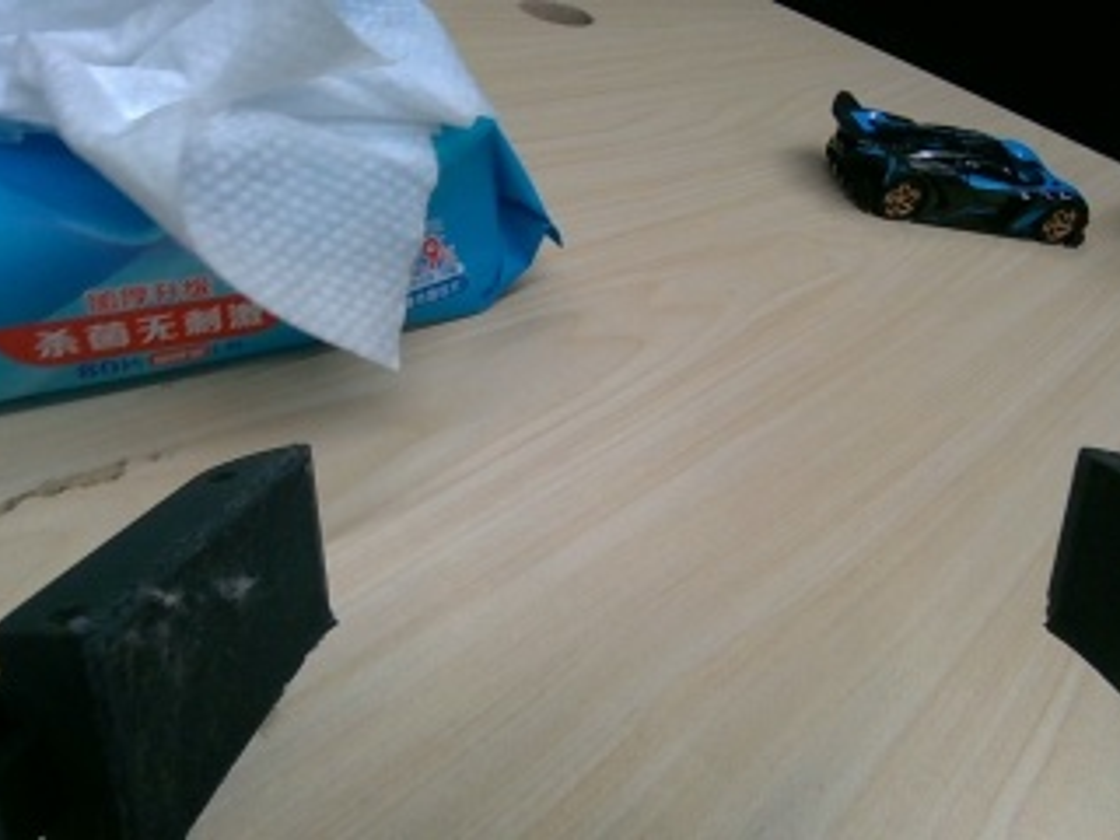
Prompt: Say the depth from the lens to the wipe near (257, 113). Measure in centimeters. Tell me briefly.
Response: The depth of the wipe near (257, 113) is 16.3 cm.

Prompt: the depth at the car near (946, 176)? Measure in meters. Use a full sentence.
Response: From where the picture was taken, the car near (946, 176) is about 0.356 m away.

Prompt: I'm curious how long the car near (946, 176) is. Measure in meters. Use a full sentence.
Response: The physical length of the car near (946, 176) comes to roughly 0.136 m.

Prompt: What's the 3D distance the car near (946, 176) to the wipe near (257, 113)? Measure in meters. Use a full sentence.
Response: The car near (946, 176) and the wipe near (257, 113) sit about 0.306 m from each other.

